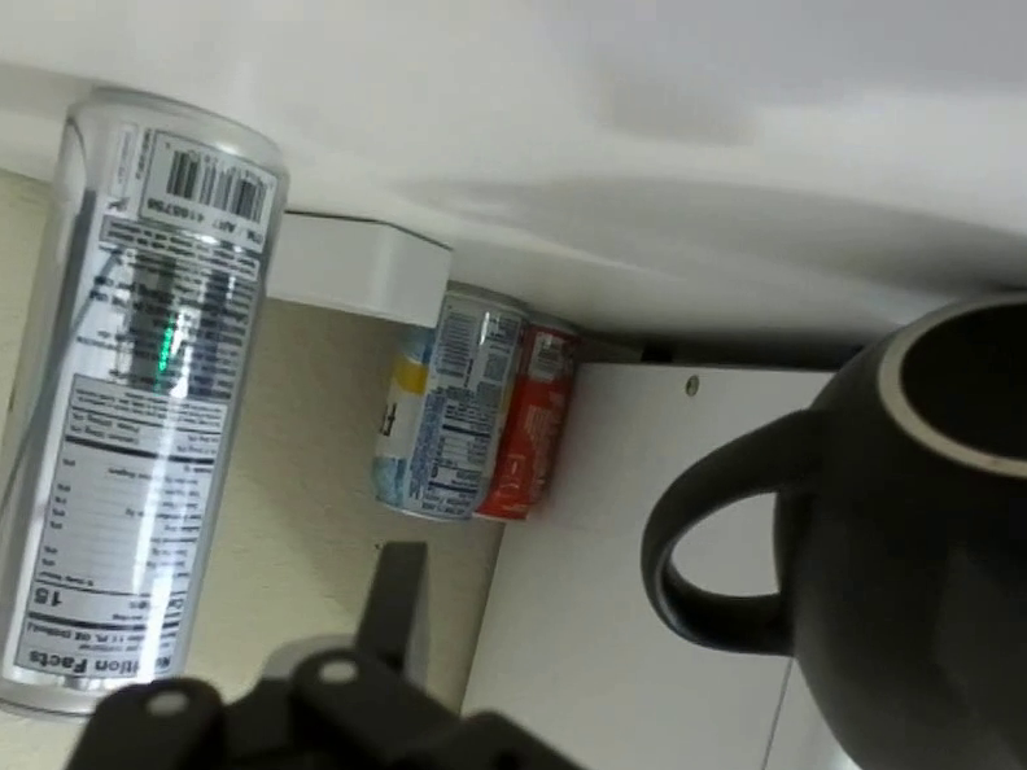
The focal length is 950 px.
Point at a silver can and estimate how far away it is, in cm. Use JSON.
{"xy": [170, 183], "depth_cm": 22.4}
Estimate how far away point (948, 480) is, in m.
0.176
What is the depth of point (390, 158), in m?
0.233
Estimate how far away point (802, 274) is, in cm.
24.5
